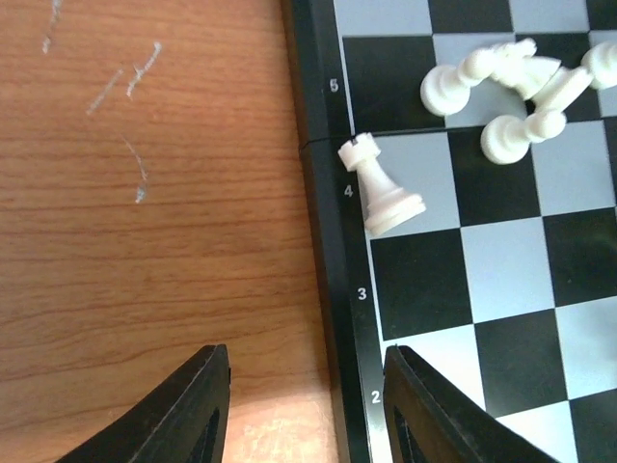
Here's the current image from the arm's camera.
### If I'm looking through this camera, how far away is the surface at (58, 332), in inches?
4.4

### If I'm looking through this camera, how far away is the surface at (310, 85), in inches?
4.7

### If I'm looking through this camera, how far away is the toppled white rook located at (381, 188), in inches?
4.5

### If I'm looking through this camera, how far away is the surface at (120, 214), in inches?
4.6

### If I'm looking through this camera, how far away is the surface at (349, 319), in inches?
4.6

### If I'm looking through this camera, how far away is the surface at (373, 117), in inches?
4.7

